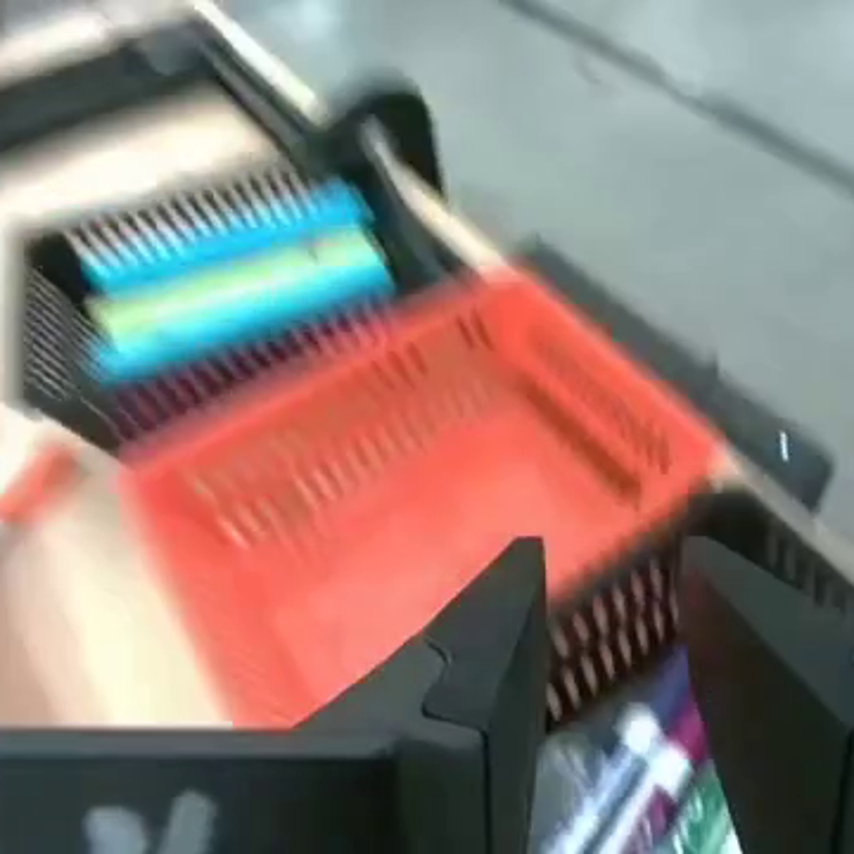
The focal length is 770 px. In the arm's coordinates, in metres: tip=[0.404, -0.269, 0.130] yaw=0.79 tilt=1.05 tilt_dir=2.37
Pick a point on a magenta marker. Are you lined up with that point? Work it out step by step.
Magenta marker: at (644, 817)
Spot straight below the gripper: (582, 796)
Error right in the image ~ 0.016 m
Error up in the image ~ -0.006 m
Image right, in the arm's axes = (cos(yaw), sin(yaw)) = (cos(0.79), sin(0.79)) = (0.704, 0.710)
Image up, in the arm's axes = (-sin(yaw), cos(yaw)) = (-0.710, 0.704)
Move = error right * image right + error up * image up = 0.016 * (0.704, 0.710) + (-0.006) * (-0.710, 0.704) = (0.016, 0.007) m
New position = tip + move = (0.404, -0.269) + (0.016, 0.007) = (0.420, -0.262) m
Length of the move = sqrt(0.016**2 + 0.007**2) = 0.017 m
Lined up (within 0.02 m)? 0.017 < 0.02, so yes
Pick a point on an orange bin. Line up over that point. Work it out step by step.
Orange bin: at (333, 499)
Spot straight below the gripper: (582, 796)
Error right in the image ~ -0.088 m
Error up in the image ~ 0.106 m
Image right, in the arm's axes = (cos(yaw), sin(yaw)) = (cos(0.79), sin(0.79)) = (0.704, 0.710)
Image up, in the arm's axes = (-sin(yaw), cos(yaw)) = (-0.710, 0.704)
Move = error right * image right + error up * image up = -0.088 * (0.704, 0.710) + 0.106 * (-0.710, 0.704) = (-0.137, 0.012) m
New position = tip + move = (0.404, -0.269) + (-0.137, 0.012) = (0.267, -0.257) m
Length of the move = sqrt((-0.137)**2 + 0.012**2) = 0.138 m
Lined up to begin with (within 0.02 m)? 0.138 >= 0.02, so no
